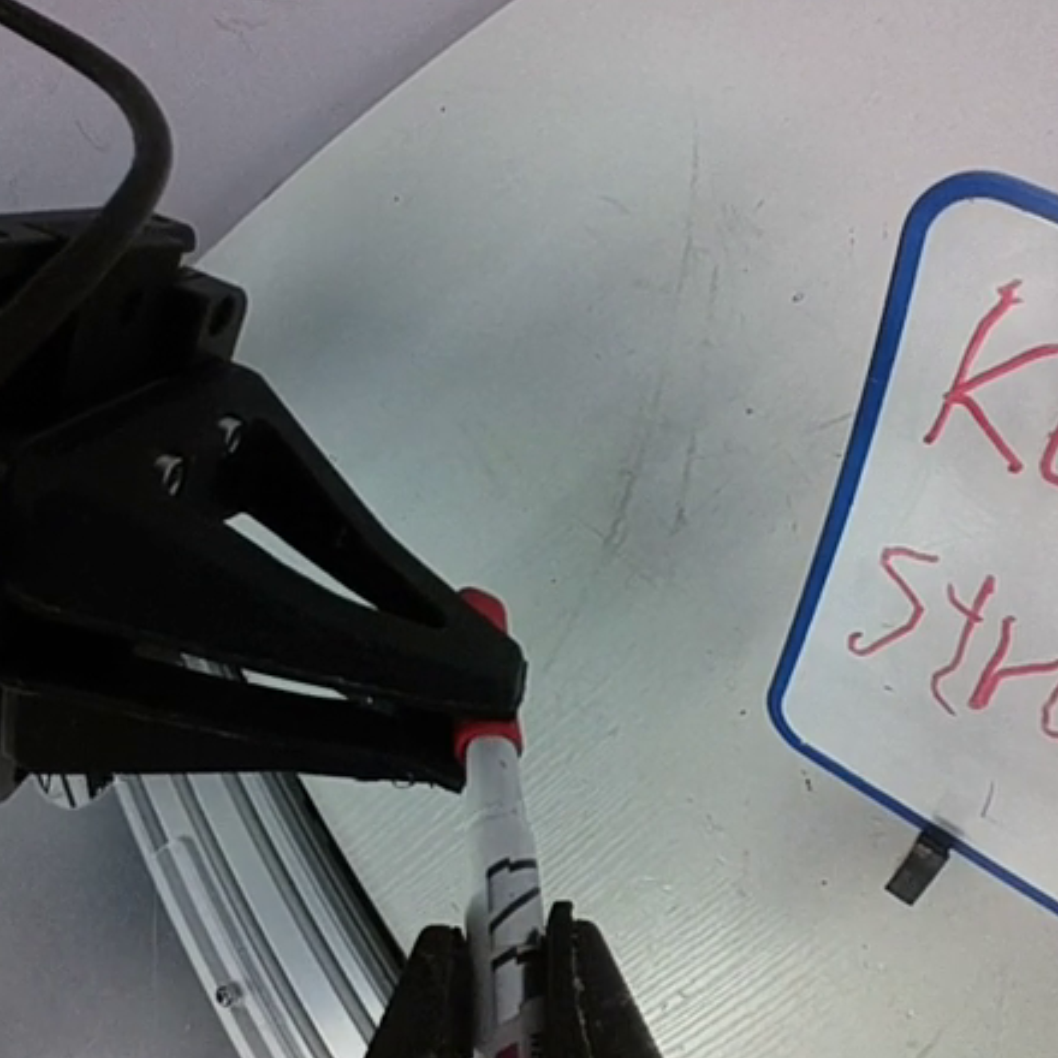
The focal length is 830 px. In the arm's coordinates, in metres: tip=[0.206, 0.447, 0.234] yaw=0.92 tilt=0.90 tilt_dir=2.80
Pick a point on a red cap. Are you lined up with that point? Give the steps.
Red cap: pixel (489, 729)
Where the gripper would land if it went straight down: (520, 964)
Offset right in the image ≈ -0.013 m
Offset up in the image ≈ 0.034 m
Image right, in the arm's axes = (cos(yaw), sin(yaw)) = (cos(0.92), sin(0.92)) = (0.606, 0.796)
Image up, in the arm's axes = (-sin(yaw), cos(yaw)) = (-0.796, 0.606)
Move = offset right × image right + offset up × image up = -0.013 × (0.606, 0.796) + 0.034 × (-0.796, 0.606) = (-0.035, 0.010) m
Target = tip + move = (0.206, 0.447) + (-0.035, 0.010) = (0.171, 0.457) m
Length of the move = √((-0.035)² + 0.010²) = 0.036 m
Lined up (within 0.02 m)? 0.036 ≥ 0.02, so no
